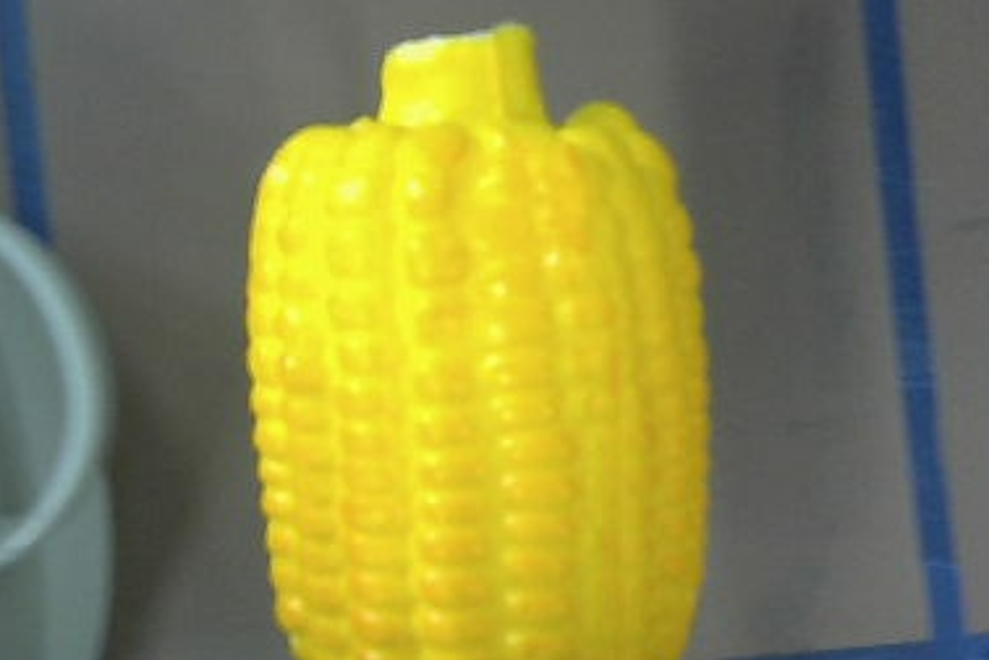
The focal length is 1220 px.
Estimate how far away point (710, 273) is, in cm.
33.8
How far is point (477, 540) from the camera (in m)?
0.128
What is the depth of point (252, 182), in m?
0.340
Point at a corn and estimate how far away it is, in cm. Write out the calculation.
Location: (477, 352)
Opposite edges: (262, 484), (705, 484)
Apparent size = 705 - 262 = 443 px
Actual size ≈ 5.0 cm
Distance = focal length * actual size / apparent size = 1220 * 5.0 / 443 = 13.8 cm
